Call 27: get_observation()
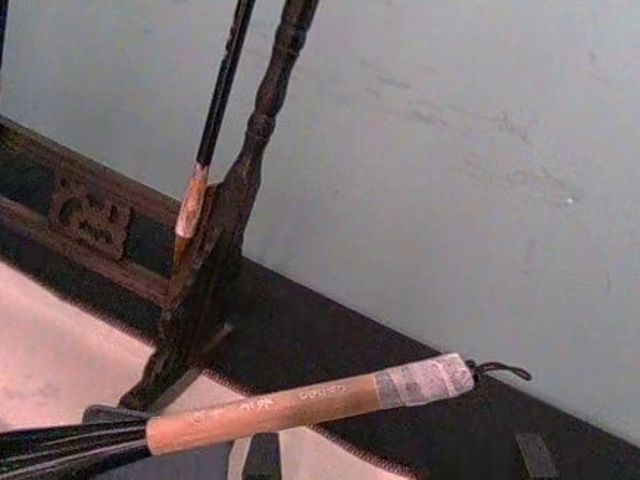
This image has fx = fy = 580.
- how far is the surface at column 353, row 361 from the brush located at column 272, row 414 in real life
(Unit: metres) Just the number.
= 0.213
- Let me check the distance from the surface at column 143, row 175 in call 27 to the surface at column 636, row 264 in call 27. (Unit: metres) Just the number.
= 0.405
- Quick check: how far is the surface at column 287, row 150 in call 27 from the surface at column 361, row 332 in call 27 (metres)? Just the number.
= 0.154
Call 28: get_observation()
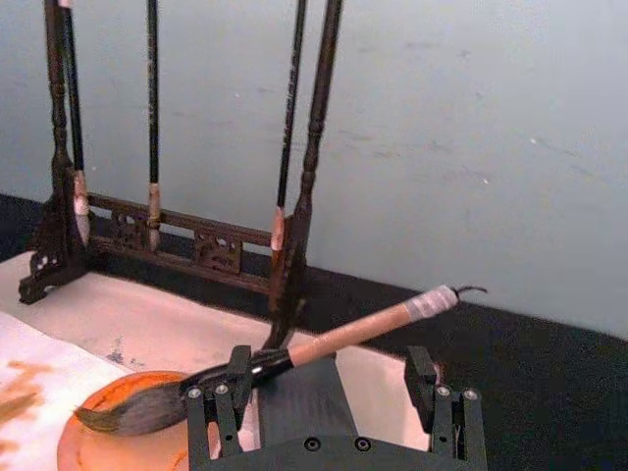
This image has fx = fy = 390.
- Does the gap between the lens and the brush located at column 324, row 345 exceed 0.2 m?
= Yes.
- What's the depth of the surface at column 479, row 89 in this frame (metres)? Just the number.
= 0.414
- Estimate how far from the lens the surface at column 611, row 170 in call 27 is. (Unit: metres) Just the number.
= 0.383
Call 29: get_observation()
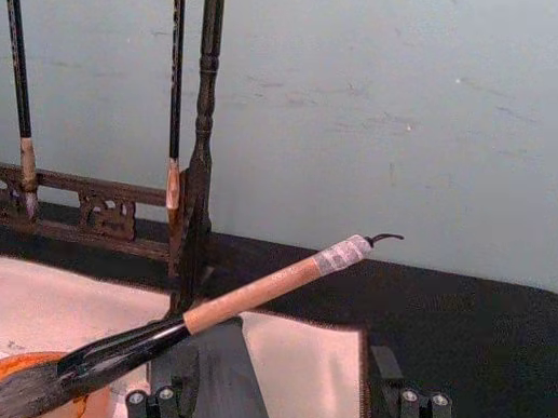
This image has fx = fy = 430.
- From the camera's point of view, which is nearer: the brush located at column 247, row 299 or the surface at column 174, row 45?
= brush located at column 247, row 299
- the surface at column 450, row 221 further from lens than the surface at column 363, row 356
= Yes.
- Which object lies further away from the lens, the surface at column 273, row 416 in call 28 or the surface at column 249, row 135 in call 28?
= surface at column 249, row 135 in call 28
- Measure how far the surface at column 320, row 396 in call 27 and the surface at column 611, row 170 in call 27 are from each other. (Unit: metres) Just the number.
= 0.286
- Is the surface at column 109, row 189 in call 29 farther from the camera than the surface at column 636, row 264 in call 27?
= No.
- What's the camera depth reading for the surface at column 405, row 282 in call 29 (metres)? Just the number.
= 0.456
